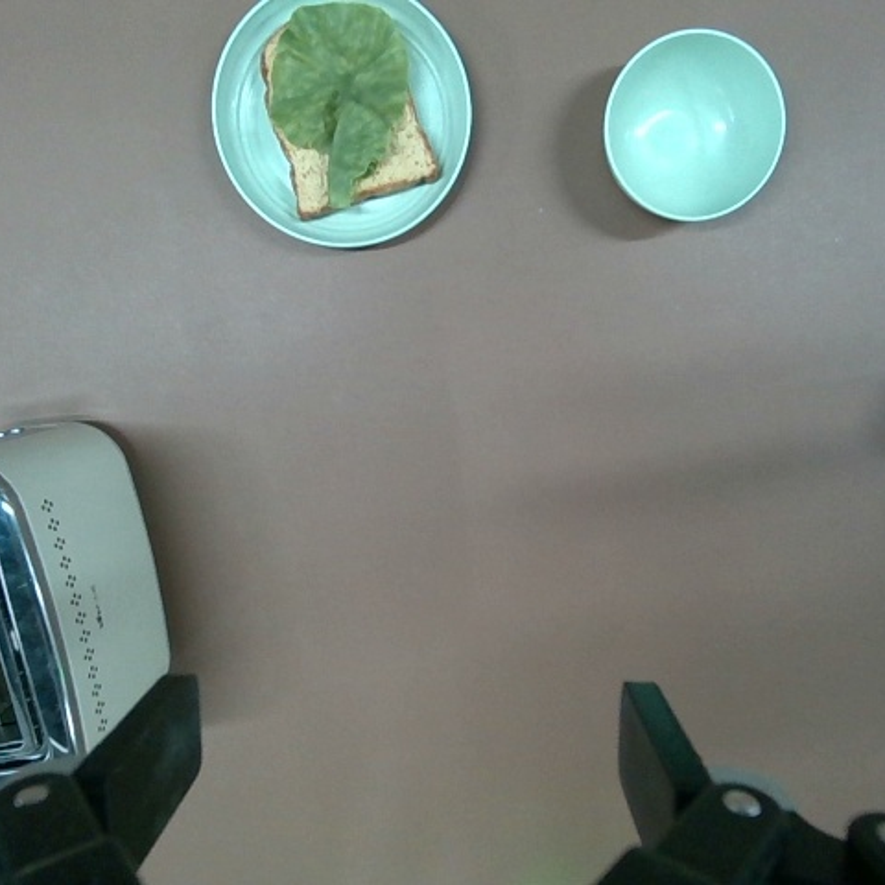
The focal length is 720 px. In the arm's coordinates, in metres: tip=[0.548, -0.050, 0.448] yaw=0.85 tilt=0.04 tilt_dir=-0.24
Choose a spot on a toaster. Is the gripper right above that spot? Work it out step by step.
Toaster: pixel (10, 542)
Where the gripper would land: (434, 458)
Error right in the picture ≈ -0.259 m
Error up in the picture ≈ -0.022 m
Picture right, in the arm's axes = (cos(yaw), sin(yaw)) = (cos(0.85), sin(0.85)) = (0.660, 0.751)
Picture up, in the arm's axes = (-sin(yaw), cos(yaw)) = (-0.751, 0.660)
Move = error right * picture right + error up * picture up = -0.259 * (0.660, 0.751) + (-0.022) * (-0.751, 0.660) = (-0.154, -0.209) m
Goal = tip + move = (0.548, -0.050) + (-0.154, -0.209) = (0.394, -0.259) m
Length of the move = sqrt((-0.154)^2 + (-0.209)^2) = 0.260 m
Lined up (within 0.02 m)? 0.260 >= 0.02, so no
